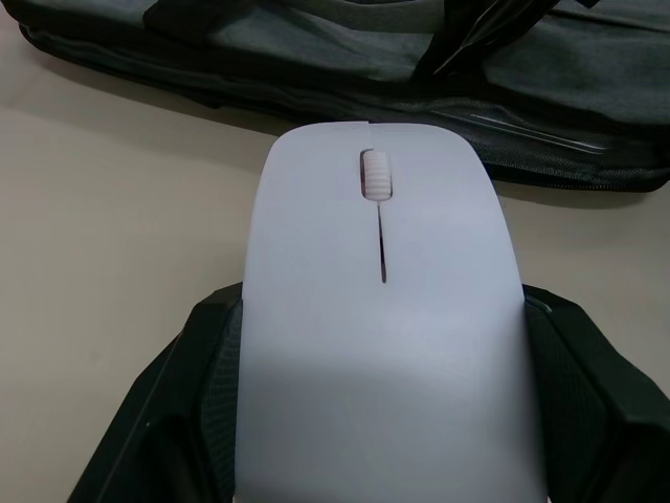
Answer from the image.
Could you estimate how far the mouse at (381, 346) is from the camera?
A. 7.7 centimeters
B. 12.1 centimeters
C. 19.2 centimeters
A.

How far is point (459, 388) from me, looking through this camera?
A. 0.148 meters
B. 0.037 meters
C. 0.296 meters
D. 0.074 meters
D.

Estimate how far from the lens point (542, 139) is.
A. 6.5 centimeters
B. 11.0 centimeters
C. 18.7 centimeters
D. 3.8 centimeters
C.

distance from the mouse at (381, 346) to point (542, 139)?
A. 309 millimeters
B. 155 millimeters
B.

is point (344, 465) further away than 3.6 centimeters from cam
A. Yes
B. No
A.

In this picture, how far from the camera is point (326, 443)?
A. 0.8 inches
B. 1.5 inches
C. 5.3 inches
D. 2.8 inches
D.

